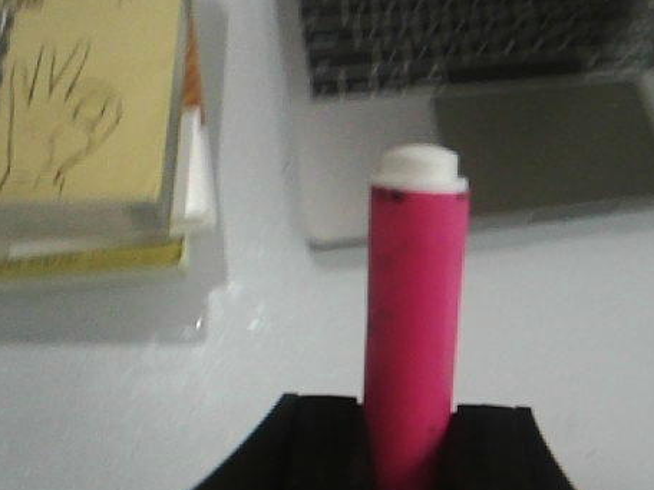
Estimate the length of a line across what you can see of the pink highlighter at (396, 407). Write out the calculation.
Actual span ~ 1.3 cm
Edges: (364, 406), (451, 410)
Apparent span = sqrt((451 - 364)**2 + (410 - 406)**2) = 87 px
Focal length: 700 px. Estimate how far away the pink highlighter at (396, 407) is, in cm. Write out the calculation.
Depth = focal length * actual span / apparent span = 700 * 1.3 / 87 = 10.5 cm
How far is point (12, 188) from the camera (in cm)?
30.7
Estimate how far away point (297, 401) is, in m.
0.116
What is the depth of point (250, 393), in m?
0.349
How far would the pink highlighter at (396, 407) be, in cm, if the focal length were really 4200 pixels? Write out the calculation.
Depth = focal length * actual span / apparent span = 4200 * 1.3 / 87 = 62.8 cm
